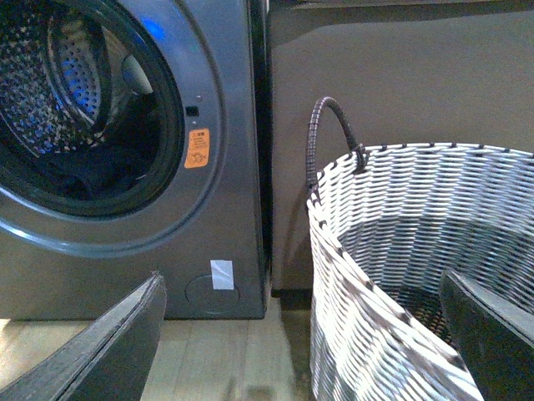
I need the approach-axis distance from the fingertips to the looped handle. Answer in centimetres. Digits only. 28.1
Fingertips to the woven basket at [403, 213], what's the distance (centimetres)? Digits only. 42.8
Which way should I jog the tool to line it up with the looped handle, left or right? right
